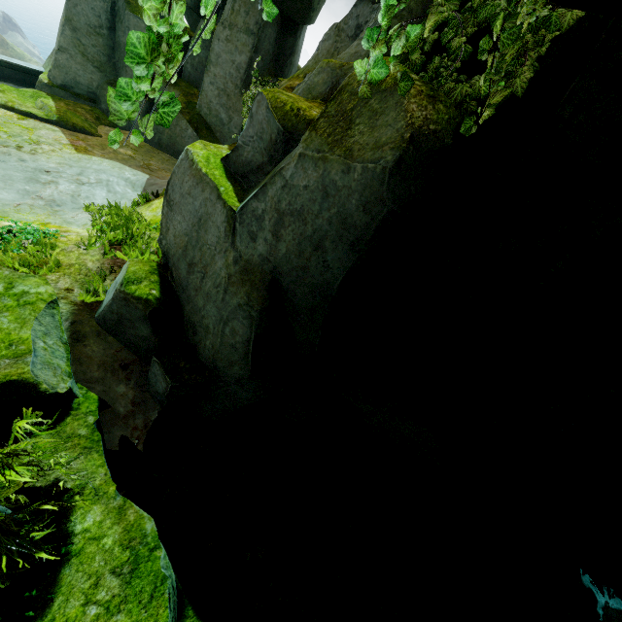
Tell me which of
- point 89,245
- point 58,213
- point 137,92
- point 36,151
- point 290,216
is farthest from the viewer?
point 36,151

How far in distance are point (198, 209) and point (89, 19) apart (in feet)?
48.6

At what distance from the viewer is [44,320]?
13.2ft

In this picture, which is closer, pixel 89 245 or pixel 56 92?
pixel 89 245

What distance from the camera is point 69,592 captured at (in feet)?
9.35

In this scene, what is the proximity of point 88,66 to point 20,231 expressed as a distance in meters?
12.5

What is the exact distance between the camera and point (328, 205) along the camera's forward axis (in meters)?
3.20

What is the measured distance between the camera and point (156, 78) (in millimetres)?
1915

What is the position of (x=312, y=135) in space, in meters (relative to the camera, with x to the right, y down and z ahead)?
(0.01, -1.79, 3.17)

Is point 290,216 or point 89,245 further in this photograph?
point 89,245

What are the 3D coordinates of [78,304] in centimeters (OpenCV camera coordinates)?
(-354, -10, 473)

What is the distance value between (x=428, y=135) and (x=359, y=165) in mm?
679

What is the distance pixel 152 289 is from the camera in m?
4.29

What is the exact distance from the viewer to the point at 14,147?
8.91 metres

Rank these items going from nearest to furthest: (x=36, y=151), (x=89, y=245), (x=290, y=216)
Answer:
(x=290, y=216) < (x=89, y=245) < (x=36, y=151)

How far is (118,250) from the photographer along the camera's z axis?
575cm

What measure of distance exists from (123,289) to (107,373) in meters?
1.32

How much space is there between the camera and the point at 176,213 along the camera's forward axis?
4.48m

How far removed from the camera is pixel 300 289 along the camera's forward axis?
12.5 feet

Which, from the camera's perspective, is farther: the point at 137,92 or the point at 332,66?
the point at 332,66

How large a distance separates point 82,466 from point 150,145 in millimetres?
13634

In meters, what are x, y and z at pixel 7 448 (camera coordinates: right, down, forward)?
(-2.67, 1.21, 2.74)

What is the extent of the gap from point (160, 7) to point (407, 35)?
6.17 feet
